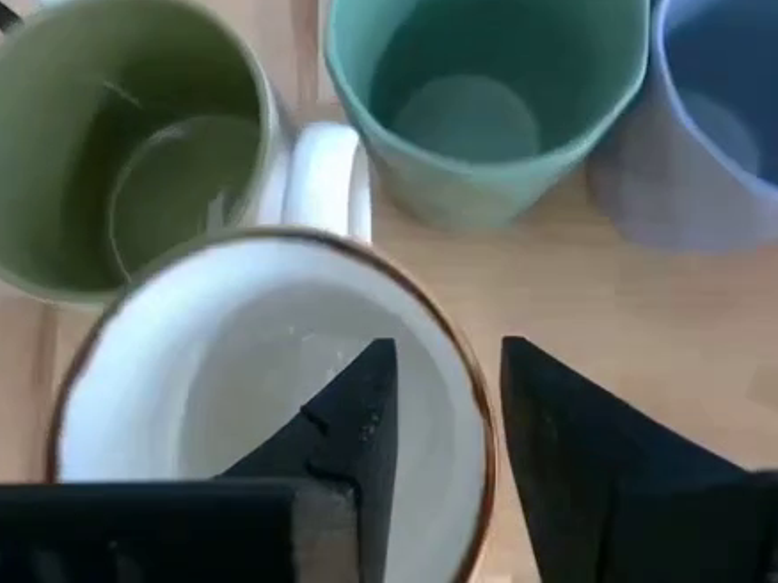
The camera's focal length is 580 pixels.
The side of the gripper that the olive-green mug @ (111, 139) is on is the left.
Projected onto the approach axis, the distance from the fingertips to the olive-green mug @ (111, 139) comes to 126 mm.
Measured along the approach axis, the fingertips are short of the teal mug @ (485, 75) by 160 mm.
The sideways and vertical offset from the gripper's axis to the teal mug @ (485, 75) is 26 mm right and 45 mm up.
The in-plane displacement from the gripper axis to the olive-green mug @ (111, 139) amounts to 121 mm left and 24 mm up.
